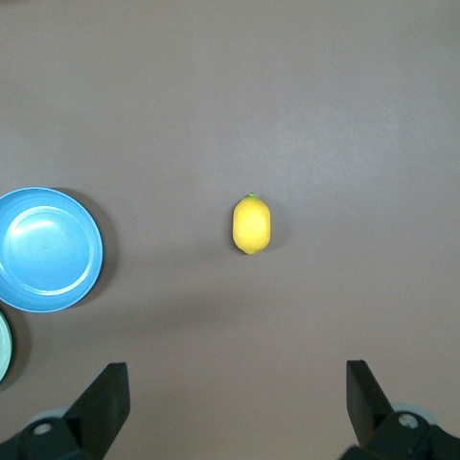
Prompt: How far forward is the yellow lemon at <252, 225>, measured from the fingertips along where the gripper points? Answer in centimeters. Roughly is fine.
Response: Approximately 39 cm.

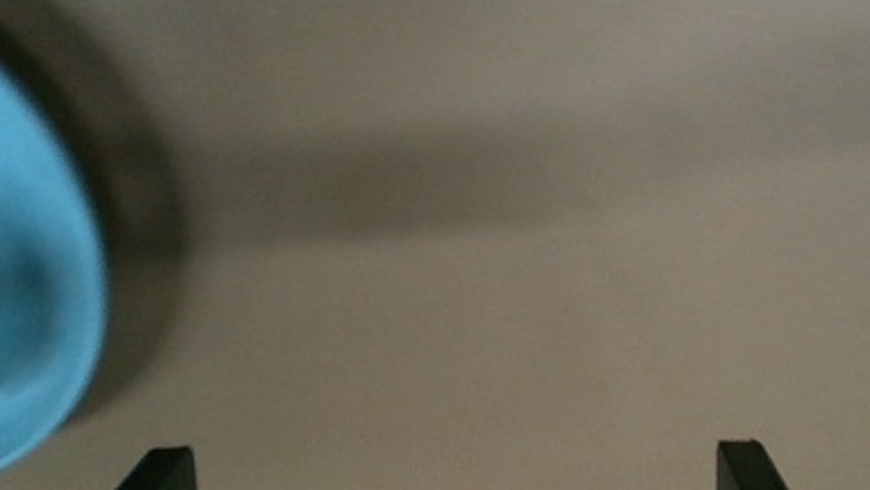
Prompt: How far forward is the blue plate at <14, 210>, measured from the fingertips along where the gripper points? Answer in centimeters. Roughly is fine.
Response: Approximately 12 cm.

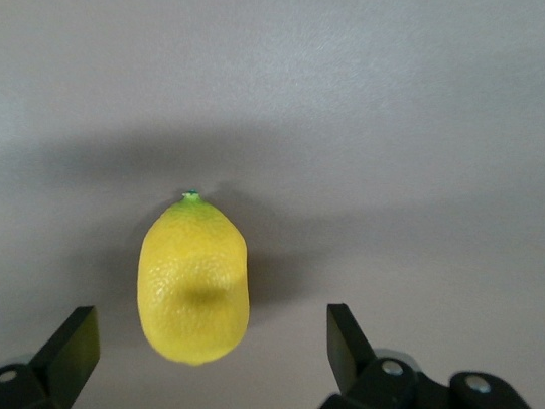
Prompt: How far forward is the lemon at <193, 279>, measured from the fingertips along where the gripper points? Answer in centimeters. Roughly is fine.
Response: Approximately 3 cm.

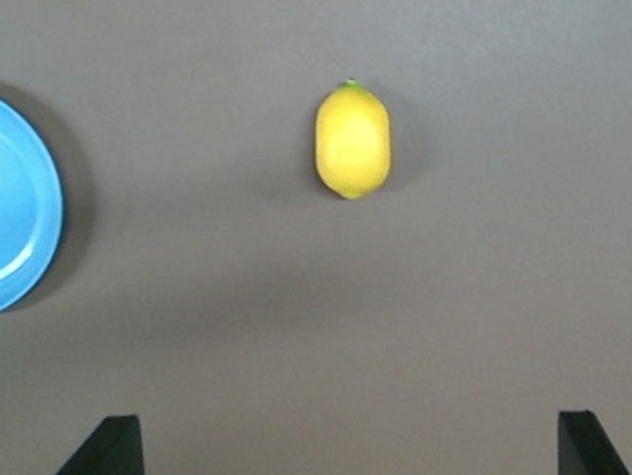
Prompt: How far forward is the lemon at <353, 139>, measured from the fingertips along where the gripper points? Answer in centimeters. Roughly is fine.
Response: Approximately 38 cm.

